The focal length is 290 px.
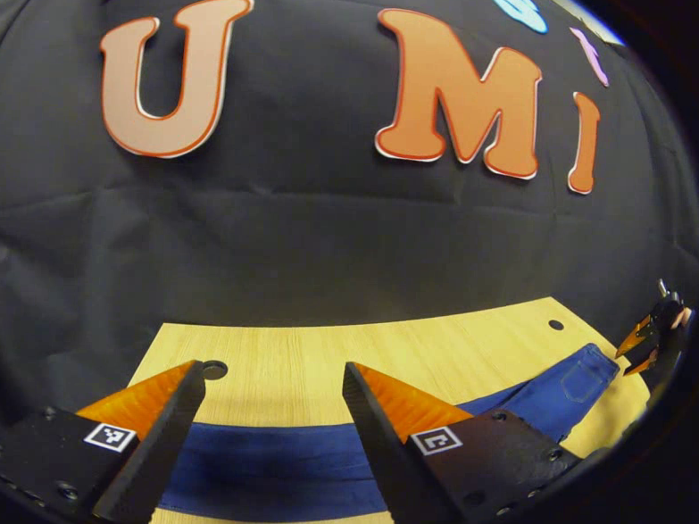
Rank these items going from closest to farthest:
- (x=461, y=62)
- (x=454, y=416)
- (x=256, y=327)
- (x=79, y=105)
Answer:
(x=454, y=416) → (x=79, y=105) → (x=461, y=62) → (x=256, y=327)

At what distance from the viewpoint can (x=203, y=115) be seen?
1.020ft

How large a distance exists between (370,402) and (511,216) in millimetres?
561

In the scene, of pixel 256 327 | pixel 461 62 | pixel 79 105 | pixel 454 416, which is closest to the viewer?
pixel 454 416

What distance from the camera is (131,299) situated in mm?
445

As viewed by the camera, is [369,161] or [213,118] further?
[369,161]

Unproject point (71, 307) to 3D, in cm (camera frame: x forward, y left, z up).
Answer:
(39.2, 58.5, -12.9)

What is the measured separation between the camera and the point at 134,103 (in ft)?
0.899

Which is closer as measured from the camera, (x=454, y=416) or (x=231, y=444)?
(x=454, y=416)

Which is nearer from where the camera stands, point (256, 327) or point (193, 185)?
point (193, 185)

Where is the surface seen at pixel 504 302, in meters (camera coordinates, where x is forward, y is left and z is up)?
(0.652, -0.406, -0.117)

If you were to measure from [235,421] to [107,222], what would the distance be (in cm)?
44.6

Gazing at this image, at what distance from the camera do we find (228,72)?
0.302 metres

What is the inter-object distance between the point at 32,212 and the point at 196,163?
1.210ft

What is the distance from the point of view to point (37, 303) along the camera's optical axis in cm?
32.2

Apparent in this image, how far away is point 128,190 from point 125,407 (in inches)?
17.33

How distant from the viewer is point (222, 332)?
1.806 ft

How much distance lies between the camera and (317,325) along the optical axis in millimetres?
608

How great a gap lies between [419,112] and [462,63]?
16.7 centimetres

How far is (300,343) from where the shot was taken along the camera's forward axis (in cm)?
56.5

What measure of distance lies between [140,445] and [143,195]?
1.494 feet

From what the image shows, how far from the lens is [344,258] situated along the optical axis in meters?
0.515

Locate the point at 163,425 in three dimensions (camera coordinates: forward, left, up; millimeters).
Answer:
(72, 62, -71)
